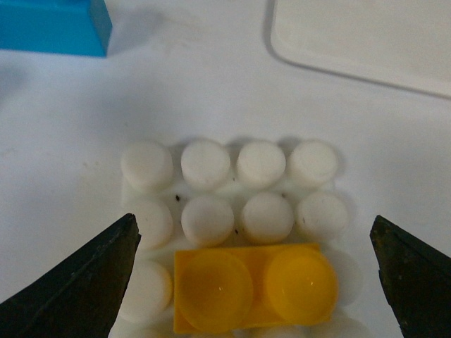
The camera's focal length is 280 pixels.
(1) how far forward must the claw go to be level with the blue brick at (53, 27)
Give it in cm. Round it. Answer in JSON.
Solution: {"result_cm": 12}
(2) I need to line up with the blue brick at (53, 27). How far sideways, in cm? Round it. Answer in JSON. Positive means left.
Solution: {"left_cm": 12}
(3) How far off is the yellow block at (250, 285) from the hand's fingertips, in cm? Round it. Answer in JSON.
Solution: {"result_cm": 2}
